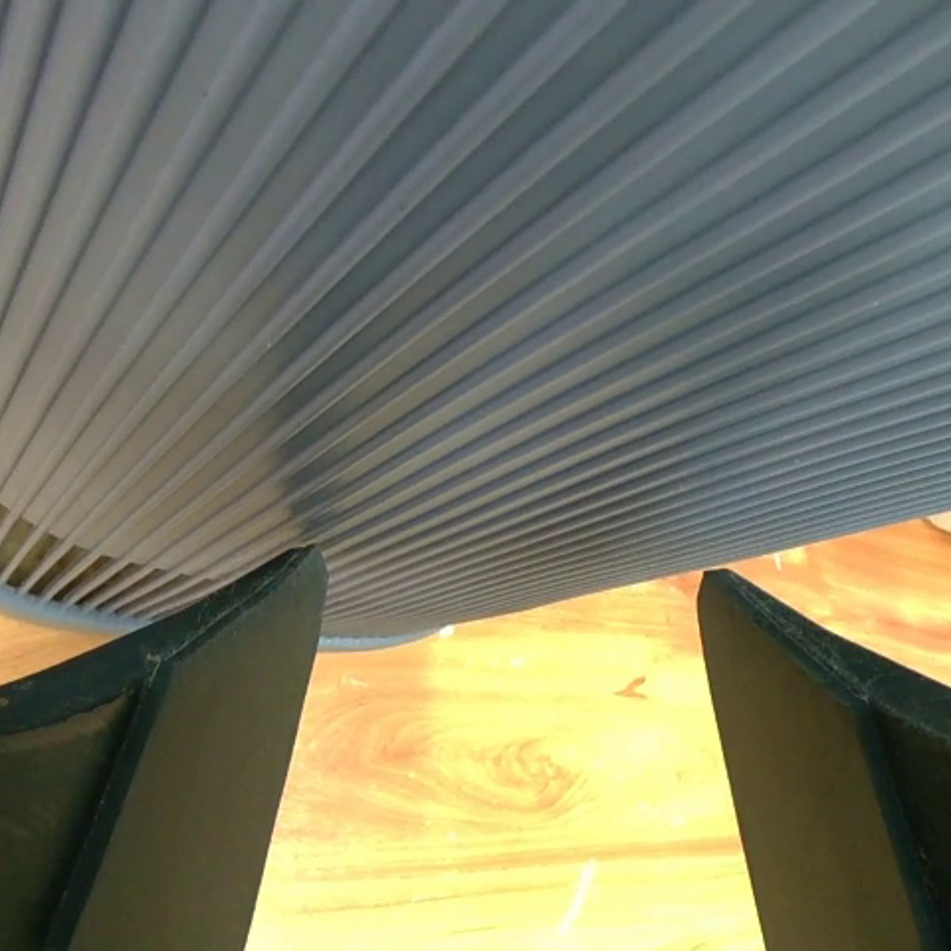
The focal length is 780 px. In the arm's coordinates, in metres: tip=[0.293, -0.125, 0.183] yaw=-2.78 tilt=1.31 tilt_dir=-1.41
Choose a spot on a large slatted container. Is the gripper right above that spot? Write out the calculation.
Large slatted container: at (829, 209)
Going straight down, the gripper lands at: (232, 669)
Gap right in the image ≈ -0.021 m (as if seen from straight overhead; perspective puts the point's pixel right of the landing spot)
Gap up in the image ≈ 0.020 m
Image right, in the arm's axes = (cos(yaw), sin(yaw)) = (cos(-2.78), sin(-2.78)) = (-0.935, -0.354)
Image up, in the arm's axes = (-sin(yaw), cos(yaw)) = (0.354, -0.935)
Move = gap right × image right + gap up × image up = -0.021 × (-0.935, -0.354) + 0.020 × (0.354, -0.935) = (0.027, -0.011) m
Goal = tip + move = (0.293, -0.125) + (0.027, -0.011) = (0.320, -0.136) m
Length of the move = √(0.027² + (-0.011)²) = 0.029 m
Lined up (within 0.02 m)? 0.029 ≥ 0.02, so no
